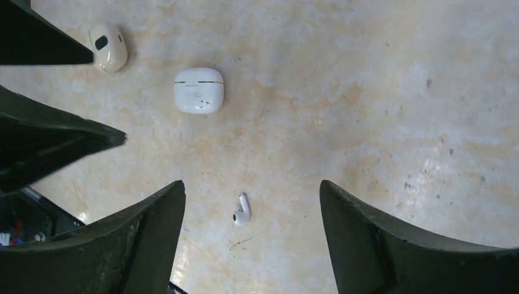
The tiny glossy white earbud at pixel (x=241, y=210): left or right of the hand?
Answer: Left.
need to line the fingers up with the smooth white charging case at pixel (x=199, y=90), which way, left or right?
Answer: Left.
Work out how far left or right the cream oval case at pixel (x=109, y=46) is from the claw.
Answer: 6.4 in left.
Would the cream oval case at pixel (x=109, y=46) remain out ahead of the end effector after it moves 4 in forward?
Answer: Yes.
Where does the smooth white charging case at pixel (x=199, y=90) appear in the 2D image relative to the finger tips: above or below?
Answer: Above.
